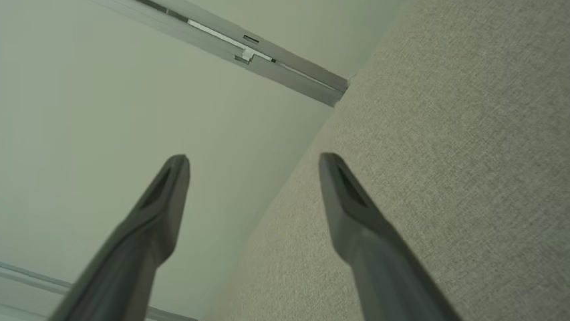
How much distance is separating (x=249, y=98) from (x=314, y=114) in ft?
0.496

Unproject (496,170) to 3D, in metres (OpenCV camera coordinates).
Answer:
(0.120, 0.005, 0.204)

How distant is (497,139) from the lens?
0.686 feet

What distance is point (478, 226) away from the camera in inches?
7.96

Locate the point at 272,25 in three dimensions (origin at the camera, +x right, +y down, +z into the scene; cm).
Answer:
(-2.4, -27.0, 64.0)

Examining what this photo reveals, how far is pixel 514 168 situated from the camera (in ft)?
0.639

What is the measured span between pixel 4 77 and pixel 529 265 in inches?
35.03

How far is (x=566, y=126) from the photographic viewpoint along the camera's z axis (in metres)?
0.178

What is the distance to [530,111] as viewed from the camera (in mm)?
197

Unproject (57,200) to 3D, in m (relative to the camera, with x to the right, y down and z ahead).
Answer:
(-0.601, 0.109, 0.809)

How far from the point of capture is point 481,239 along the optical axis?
19.8 centimetres

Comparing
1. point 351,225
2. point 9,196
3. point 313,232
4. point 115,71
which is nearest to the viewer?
point 351,225

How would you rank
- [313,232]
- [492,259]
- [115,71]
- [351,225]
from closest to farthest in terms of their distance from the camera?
[351,225] → [492,259] → [313,232] → [115,71]

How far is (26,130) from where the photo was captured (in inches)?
27.49

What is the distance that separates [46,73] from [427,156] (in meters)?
0.749

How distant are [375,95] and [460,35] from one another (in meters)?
0.099

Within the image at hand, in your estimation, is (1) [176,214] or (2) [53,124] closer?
(1) [176,214]

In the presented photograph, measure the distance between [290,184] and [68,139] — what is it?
0.584m

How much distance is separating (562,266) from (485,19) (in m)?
0.178

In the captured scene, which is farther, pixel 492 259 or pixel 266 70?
pixel 266 70

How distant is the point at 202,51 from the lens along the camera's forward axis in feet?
2.142

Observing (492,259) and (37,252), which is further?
(37,252)

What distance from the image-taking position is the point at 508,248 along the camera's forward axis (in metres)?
0.184
